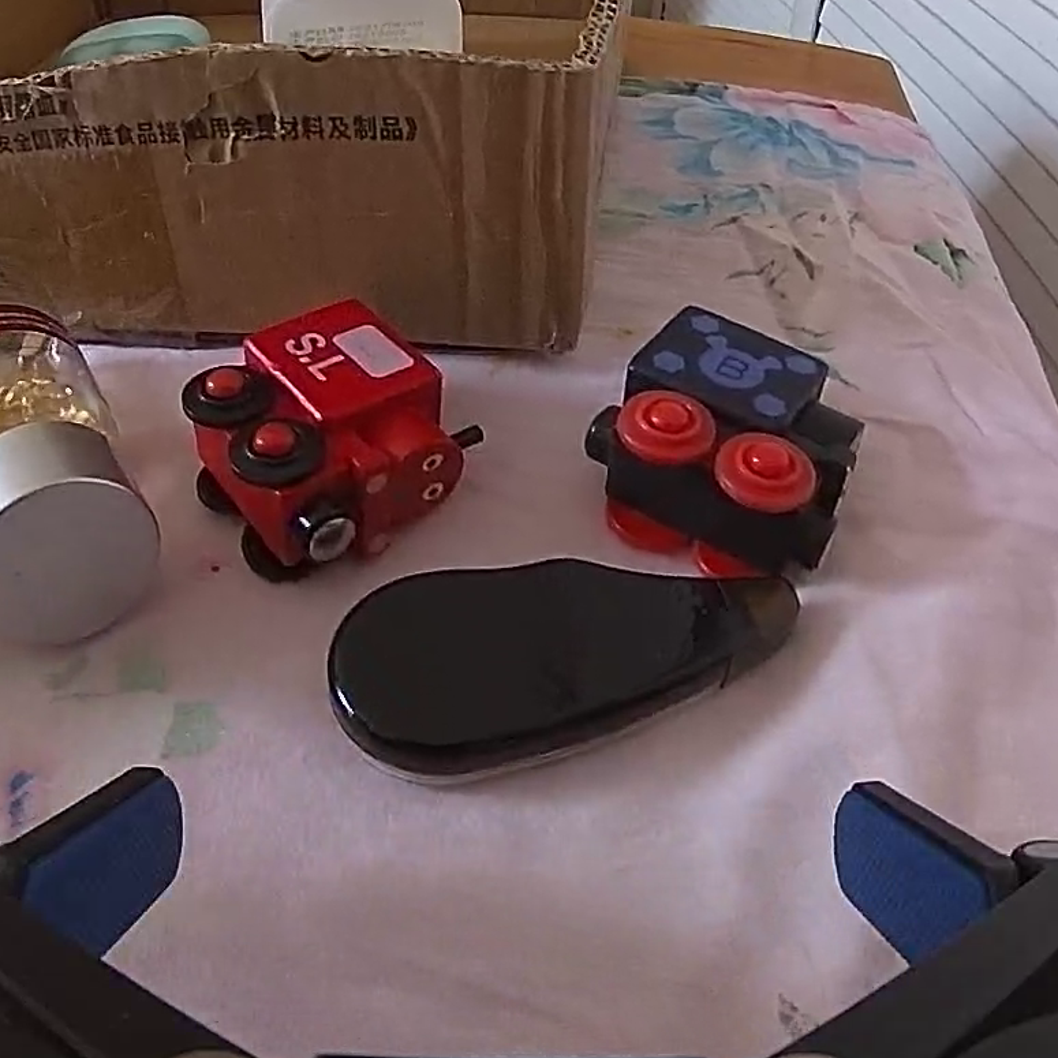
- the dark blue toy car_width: 4.7 cm.
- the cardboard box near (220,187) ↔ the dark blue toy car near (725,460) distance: 12.6 cm.
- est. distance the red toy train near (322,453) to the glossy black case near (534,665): 5.6 cm.
